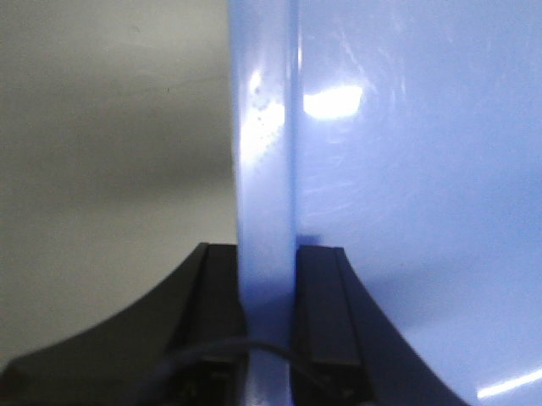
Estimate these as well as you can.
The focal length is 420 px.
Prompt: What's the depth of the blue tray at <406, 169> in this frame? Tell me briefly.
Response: The depth is 0.140 meters.

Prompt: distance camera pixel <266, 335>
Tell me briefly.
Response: Depth: 0.093 meters.

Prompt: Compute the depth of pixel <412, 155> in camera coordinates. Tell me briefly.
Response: 0.139 meters from the camera.

